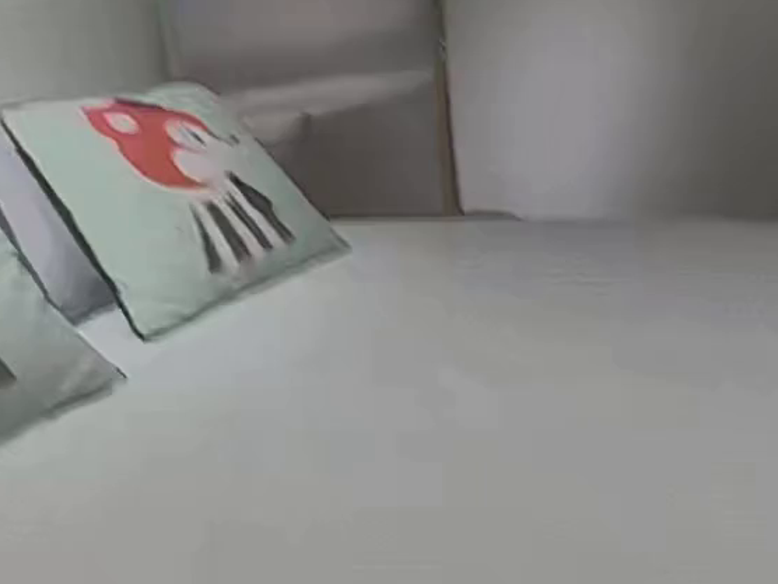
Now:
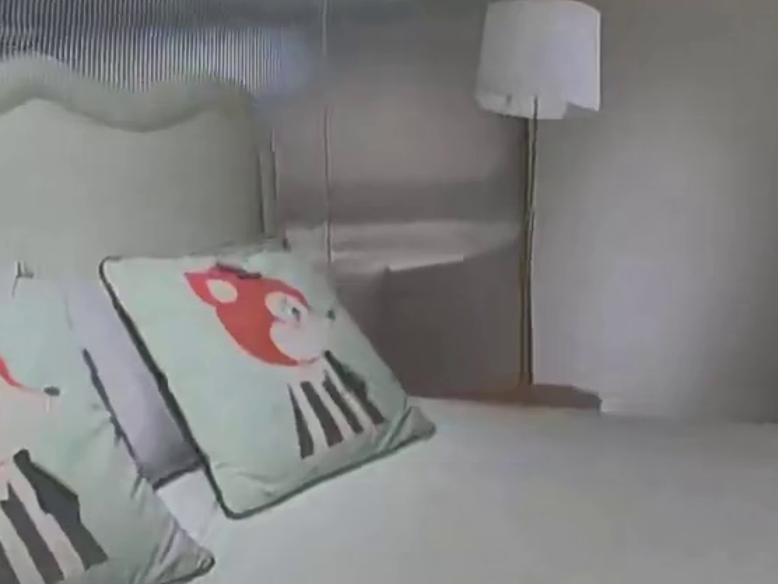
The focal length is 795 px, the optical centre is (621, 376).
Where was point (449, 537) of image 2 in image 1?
[354, 330]
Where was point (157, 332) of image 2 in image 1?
[59, 170]
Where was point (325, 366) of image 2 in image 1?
[229, 186]
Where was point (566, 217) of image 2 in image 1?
[482, 53]
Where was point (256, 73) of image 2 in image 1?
out of view
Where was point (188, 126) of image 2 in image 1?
out of view
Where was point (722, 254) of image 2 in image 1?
[643, 79]
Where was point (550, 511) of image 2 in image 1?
[456, 301]
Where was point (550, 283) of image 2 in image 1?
[471, 120]
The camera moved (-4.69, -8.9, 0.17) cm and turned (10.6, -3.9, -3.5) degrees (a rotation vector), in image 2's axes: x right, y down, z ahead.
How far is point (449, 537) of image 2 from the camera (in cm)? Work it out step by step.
Match in image 1: (354, 330)
Lens distortion: too large to triangulate
Depth: about 87.8 cm
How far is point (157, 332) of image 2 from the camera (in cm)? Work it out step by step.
Match in image 1: (59, 170)
Lens distortion: too large to triangulate
Depth: about 95.4 cm
